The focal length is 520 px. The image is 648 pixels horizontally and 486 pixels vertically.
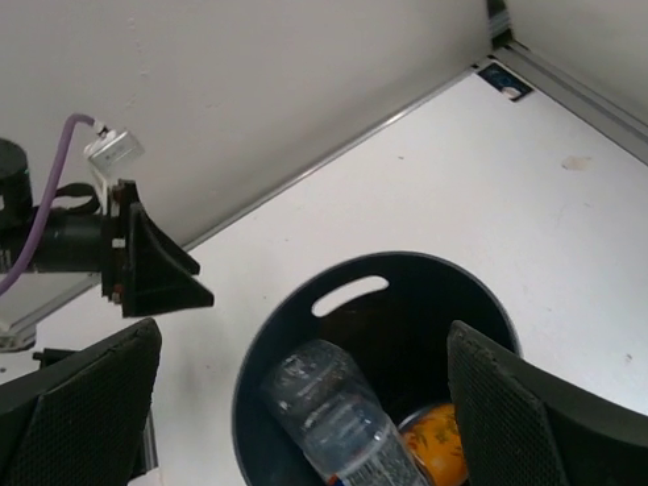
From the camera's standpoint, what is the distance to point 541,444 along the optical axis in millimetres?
82

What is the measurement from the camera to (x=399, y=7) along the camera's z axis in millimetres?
809

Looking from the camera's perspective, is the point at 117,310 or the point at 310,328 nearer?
the point at 310,328

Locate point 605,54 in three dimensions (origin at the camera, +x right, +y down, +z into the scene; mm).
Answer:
(351, -235, 652)

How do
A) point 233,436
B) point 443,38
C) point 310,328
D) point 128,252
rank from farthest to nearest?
point 443,38, point 128,252, point 310,328, point 233,436

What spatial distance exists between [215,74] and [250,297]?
0.337m

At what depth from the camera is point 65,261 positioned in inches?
17.92

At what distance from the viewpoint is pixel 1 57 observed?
0.675m

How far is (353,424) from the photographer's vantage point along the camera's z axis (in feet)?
1.142

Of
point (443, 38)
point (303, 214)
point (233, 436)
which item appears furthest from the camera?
point (443, 38)

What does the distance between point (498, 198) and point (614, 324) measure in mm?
221

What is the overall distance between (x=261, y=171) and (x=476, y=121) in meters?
0.375

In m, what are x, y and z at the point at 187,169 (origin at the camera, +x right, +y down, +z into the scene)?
(-0.230, -0.123, 0.877)

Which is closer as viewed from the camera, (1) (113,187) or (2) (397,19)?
(1) (113,187)

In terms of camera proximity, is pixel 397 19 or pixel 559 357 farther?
pixel 397 19

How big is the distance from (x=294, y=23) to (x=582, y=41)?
39.6cm

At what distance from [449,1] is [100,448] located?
0.872 metres

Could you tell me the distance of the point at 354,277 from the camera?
38.9 cm

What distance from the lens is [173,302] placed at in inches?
18.81

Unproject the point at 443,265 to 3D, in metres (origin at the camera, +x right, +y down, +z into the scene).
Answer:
(0.082, 0.016, 0.355)

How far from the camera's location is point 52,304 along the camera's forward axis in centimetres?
95.0

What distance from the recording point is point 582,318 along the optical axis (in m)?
0.528
